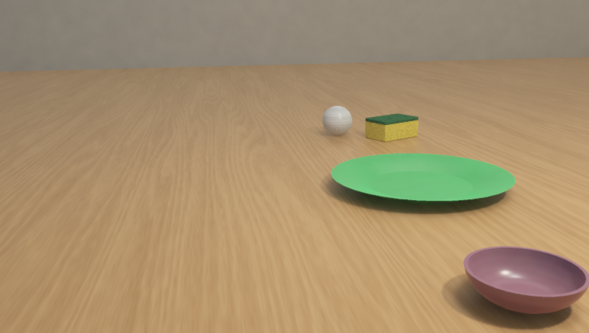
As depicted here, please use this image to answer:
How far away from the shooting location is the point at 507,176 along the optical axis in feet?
2.336

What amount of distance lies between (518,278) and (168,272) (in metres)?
0.296

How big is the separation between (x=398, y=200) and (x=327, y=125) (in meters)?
0.401

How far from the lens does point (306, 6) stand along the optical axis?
2.841m

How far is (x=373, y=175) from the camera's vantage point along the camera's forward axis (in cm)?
77.2

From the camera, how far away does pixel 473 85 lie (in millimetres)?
1869

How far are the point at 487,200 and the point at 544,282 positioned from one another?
9.27 inches

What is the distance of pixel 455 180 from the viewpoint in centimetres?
74.6

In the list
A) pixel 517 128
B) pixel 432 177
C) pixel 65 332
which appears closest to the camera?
pixel 65 332

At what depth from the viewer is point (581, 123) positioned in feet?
3.821

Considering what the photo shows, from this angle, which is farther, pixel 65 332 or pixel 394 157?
pixel 394 157

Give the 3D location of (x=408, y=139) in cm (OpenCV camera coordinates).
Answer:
(21.0, -5.0, 103.2)

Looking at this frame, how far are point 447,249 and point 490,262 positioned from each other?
0.070m

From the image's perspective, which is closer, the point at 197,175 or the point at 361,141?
the point at 197,175

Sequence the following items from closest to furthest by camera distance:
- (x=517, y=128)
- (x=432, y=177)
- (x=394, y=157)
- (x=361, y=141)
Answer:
(x=432, y=177) → (x=394, y=157) → (x=361, y=141) → (x=517, y=128)

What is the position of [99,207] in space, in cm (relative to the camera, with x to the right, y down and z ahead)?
(-23.3, 4.9, 67.3)

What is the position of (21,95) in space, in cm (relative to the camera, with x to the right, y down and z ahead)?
(-86.0, -22.5, 177.1)

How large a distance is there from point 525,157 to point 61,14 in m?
2.437

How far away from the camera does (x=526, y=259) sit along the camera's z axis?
46.4cm

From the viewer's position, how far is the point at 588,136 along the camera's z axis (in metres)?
1.034

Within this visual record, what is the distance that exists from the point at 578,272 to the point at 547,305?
2.30 inches

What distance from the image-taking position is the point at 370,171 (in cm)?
78.3

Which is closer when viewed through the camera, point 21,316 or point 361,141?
point 21,316
